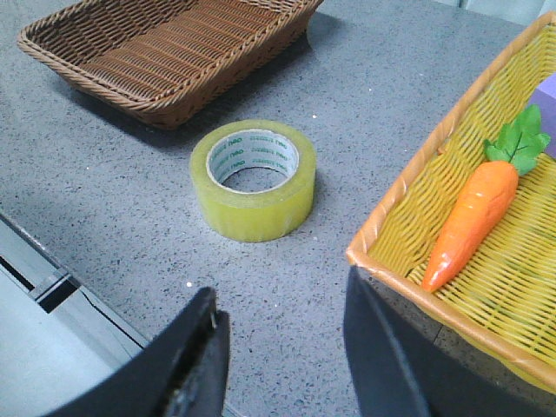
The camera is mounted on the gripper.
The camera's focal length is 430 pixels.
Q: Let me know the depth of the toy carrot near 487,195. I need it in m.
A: 0.347m
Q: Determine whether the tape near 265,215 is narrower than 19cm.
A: yep
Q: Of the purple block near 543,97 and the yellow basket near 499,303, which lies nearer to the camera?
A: the yellow basket
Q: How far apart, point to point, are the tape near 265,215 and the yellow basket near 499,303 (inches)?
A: 7.4in
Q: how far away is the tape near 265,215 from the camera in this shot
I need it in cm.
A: 34.8cm
